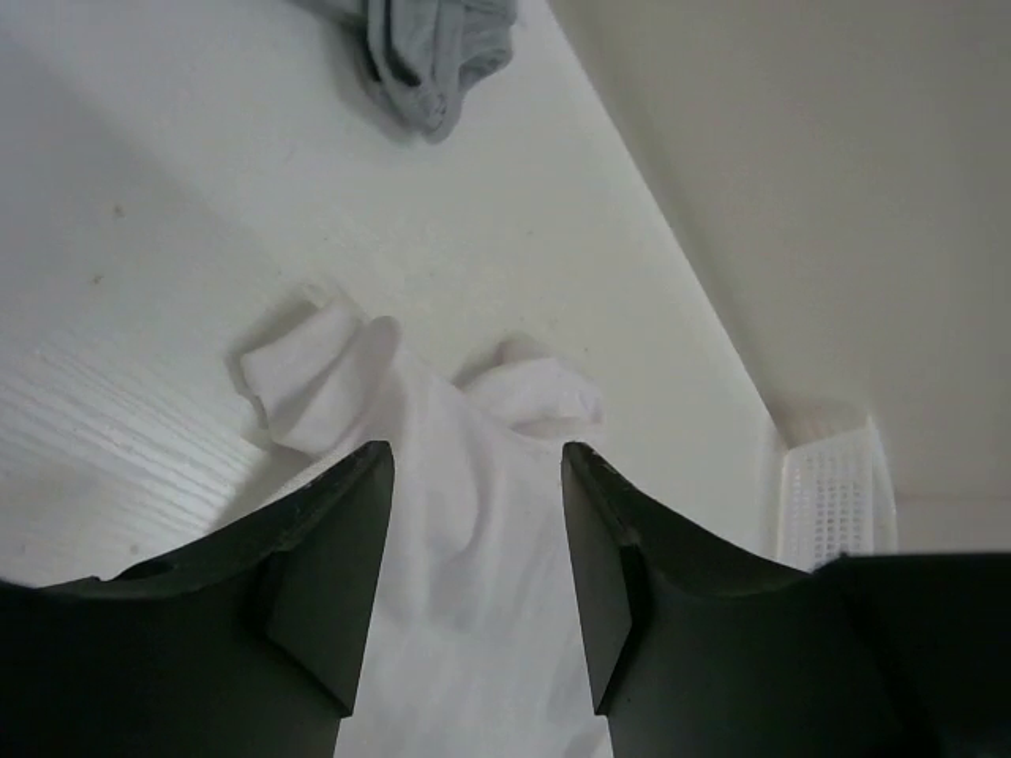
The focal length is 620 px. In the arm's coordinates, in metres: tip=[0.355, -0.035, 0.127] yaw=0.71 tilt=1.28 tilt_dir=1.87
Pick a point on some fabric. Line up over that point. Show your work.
Fabric: pixel (476, 664)
Where the gripper would land: (226, 473)
Gap right in the picture ≈ 0.141 m
Gap up in the picture ≈ -0.091 m
Picture right, in the arm's axes = (cos(yaw), sin(yaw)) = (cos(0.71), sin(0.71)) = (0.758, 0.652)
Picture up, in the arm's axes = (-sin(yaw), cos(yaw)) = (-0.652, 0.758)
Move = gap right × picture right + gap up × picture up = 0.141 × (0.758, 0.652) + (-0.091) × (-0.652, 0.758) = (0.166, 0.023) m
Target = tip + move = (0.355, -0.035) + (0.166, 0.023) = (0.521, -0.012) m
Length of the move = √(0.166² + 0.023²) = 0.168 m
Lined up to begin with (within 0.02 m)? 0.168 ≥ 0.02, so no
